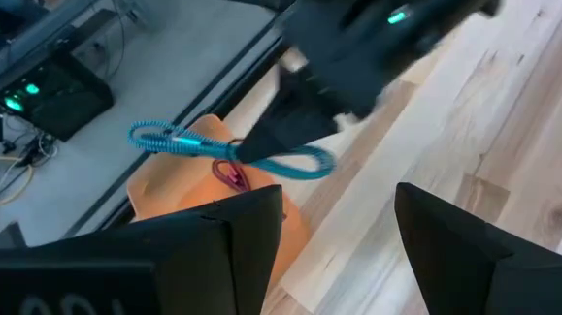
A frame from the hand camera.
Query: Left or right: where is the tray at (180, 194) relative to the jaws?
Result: Left, as far as I can tell.
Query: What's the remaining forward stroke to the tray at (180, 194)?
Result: The tray at (180, 194) is 10.4 inches ahead.
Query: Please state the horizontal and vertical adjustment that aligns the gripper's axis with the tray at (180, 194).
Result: Move 7.0 inches left and 5.7 inches down.
